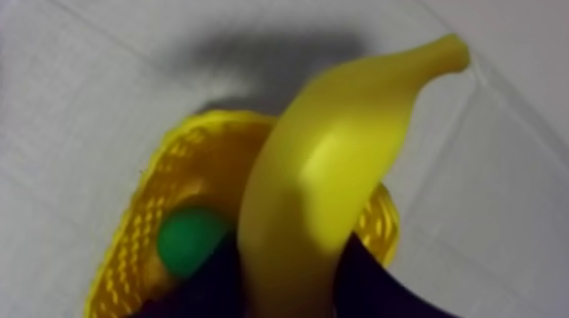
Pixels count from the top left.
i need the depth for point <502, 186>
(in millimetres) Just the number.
382
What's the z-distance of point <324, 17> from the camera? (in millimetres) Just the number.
334
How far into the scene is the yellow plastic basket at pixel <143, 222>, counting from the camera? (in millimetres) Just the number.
244
